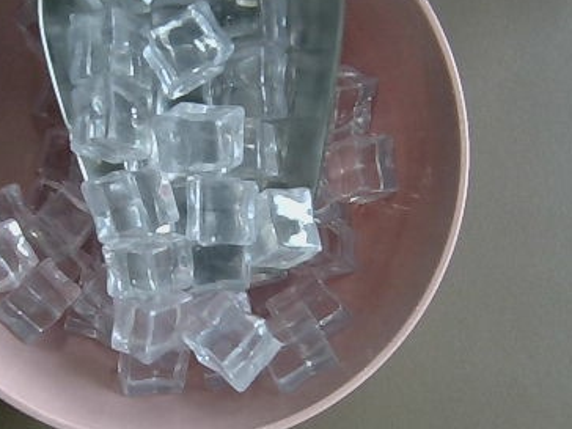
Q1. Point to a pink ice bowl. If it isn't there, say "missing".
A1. (173, 170)

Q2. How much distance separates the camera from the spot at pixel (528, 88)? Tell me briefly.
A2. From the viewpoint of this photo, the spot at pixel (528, 88) is 37.3 cm away.

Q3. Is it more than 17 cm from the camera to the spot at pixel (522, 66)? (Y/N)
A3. Y

